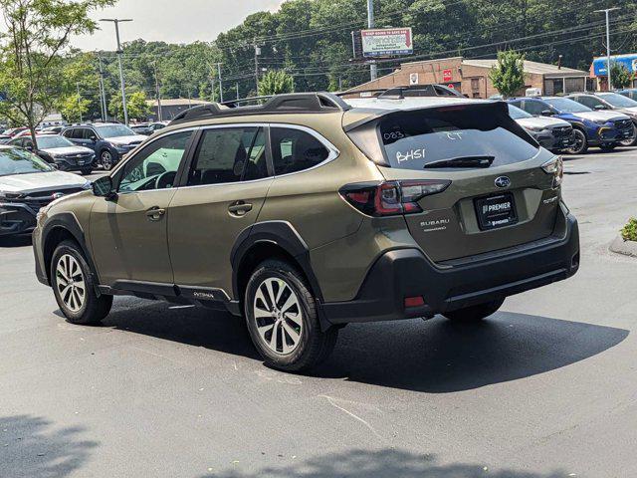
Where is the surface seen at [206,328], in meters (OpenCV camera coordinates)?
(-0.99, 0.79, 7.60)

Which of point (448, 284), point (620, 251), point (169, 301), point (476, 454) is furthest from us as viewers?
point (620, 251)

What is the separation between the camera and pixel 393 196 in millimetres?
5316

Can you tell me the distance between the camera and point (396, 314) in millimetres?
5320

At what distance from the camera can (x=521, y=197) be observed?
588 cm

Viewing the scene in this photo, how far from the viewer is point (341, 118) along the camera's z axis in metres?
5.77

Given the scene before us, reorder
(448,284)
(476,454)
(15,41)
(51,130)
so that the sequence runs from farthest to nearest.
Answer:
(51,130) > (15,41) > (448,284) > (476,454)

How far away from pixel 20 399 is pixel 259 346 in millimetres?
1648

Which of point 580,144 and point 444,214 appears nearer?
point 444,214

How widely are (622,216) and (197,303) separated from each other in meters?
8.24

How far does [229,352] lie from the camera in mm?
6746

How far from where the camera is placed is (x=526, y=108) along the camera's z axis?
2708 cm

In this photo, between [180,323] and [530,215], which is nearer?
[530,215]

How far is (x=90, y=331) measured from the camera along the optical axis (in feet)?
25.4

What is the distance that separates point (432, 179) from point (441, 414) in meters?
1.44

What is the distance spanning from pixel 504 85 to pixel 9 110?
4534 cm

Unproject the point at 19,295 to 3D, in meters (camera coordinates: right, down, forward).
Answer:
(-3.32, 0.62, 9.56)

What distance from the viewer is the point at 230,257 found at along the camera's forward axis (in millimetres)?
6184

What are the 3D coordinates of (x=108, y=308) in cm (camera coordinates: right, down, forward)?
(-192, 63, 790)

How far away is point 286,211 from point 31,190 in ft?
30.7

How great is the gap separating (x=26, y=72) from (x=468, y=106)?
23.4 metres

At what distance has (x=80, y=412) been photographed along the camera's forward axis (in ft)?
17.8

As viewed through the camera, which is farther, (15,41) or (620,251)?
(15,41)
